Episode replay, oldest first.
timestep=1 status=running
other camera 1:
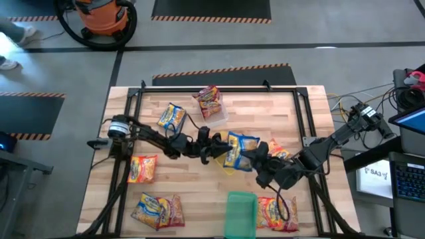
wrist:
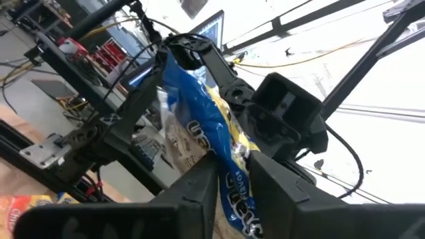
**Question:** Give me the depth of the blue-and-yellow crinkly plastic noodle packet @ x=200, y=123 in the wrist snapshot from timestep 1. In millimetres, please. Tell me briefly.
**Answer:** 98 millimetres or so.

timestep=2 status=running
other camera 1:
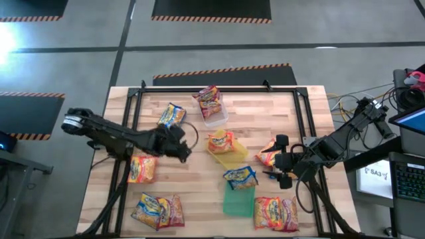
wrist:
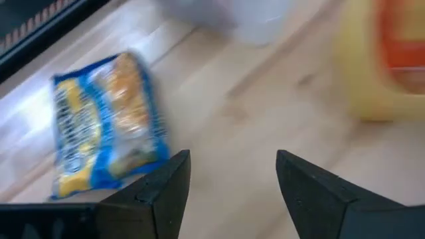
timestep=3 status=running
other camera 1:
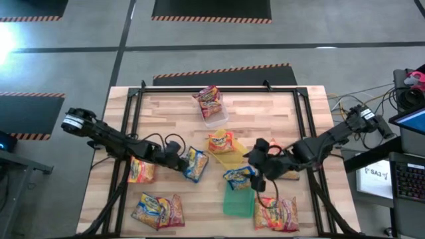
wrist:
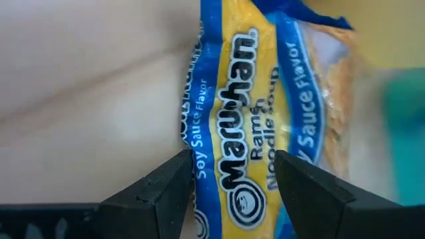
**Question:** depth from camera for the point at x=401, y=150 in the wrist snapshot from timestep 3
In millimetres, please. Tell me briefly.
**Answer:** Roughly 221 millimetres from the viewpoint.

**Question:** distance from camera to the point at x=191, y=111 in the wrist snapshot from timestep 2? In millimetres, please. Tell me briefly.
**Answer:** I'd say 228 millimetres.

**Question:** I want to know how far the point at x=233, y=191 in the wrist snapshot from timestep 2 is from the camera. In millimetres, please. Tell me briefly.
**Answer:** It's 195 millimetres away.

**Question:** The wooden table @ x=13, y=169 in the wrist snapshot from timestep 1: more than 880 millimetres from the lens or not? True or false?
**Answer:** false

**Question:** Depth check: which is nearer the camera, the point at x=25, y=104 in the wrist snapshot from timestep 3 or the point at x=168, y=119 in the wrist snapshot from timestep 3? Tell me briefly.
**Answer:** It looks like the point at x=25, y=104 in the wrist snapshot from timestep 3 is nearer.

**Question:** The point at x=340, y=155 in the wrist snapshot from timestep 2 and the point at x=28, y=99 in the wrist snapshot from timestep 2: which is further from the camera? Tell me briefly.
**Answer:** The more distant is the point at x=28, y=99 in the wrist snapshot from timestep 2.

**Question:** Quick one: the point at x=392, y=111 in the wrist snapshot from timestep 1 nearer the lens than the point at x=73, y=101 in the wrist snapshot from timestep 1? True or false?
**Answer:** true

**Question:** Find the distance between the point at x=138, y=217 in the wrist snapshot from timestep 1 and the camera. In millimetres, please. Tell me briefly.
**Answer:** Around 35 millimetres.

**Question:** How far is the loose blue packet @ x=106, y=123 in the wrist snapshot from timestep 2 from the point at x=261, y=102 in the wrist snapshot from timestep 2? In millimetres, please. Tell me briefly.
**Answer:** I get 155 millimetres.

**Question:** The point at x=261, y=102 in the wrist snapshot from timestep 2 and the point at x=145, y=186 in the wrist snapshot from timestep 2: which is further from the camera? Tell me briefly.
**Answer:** It's the point at x=261, y=102 in the wrist snapshot from timestep 2.

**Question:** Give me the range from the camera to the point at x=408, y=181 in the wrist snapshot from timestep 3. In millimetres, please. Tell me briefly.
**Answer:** Close to 213 millimetres.

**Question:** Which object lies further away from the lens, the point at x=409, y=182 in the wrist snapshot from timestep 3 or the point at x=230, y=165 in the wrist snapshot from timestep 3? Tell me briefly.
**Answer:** The point at x=409, y=182 in the wrist snapshot from timestep 3, by depth.

